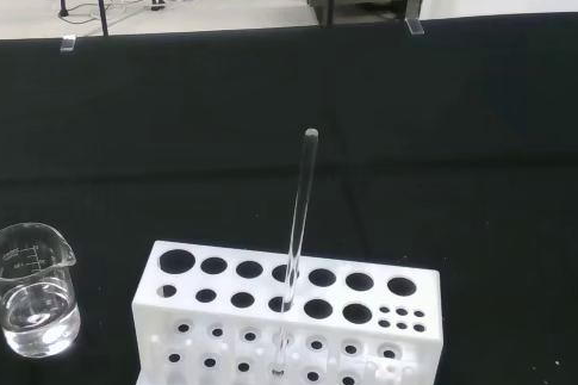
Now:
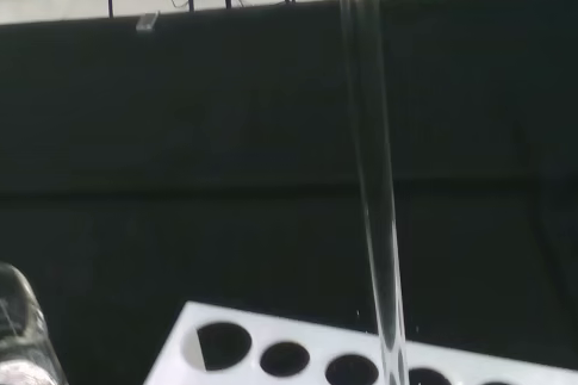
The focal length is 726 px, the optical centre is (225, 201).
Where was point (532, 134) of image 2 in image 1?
[346, 134]
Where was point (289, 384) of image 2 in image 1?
[217, 277]
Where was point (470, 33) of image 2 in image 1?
[308, 61]
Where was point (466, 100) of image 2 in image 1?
[306, 111]
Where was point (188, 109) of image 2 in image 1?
[115, 116]
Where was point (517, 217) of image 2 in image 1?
[337, 188]
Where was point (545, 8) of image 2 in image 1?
[357, 44]
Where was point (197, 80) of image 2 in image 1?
[117, 93]
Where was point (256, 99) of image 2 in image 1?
[164, 109]
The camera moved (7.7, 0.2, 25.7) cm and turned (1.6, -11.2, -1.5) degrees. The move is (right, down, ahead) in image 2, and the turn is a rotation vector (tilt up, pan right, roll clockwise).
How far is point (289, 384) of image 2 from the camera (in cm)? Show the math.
In image 1: (217, 277)
Lens distortion: small
With the camera's turn undone = (217, 277) rotated by (-1.6, 11.2, 1.5) degrees = (358, 301)
Shift in y = 301 − 384 = -83 px
Pixels from centre = 301 − 201 = 100 px
Depth = (focal length × move down − pixels from centre × move ahead) ÷ shift = (726 × 0.2 − 100 × 25.7) ÷ (-83) = (145.2 − 2570) ÷ (-83) = -2424.8 ÷ (-83) = 29.2 cm
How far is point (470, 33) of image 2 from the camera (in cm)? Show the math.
In image 1: (308, 61)
Lens distortion: small
With the camera's turn undone = (308, 61) rotated by (-1.6, 11.2, 1.5) degrees = (460, 81)
Shift in y = 81 − 33 = 48 px
Pixels from centre = 81 − 201 = -120 px
Depth = (focal length × move down − pixels from centre × move ahead) ÷ shift = (726 × 0.2 − (-120) × 25.7) ÷ 48 = (145.2 − (-3084)) ÷ 48 = 3229.2 ÷ 48 = 67.3 cm
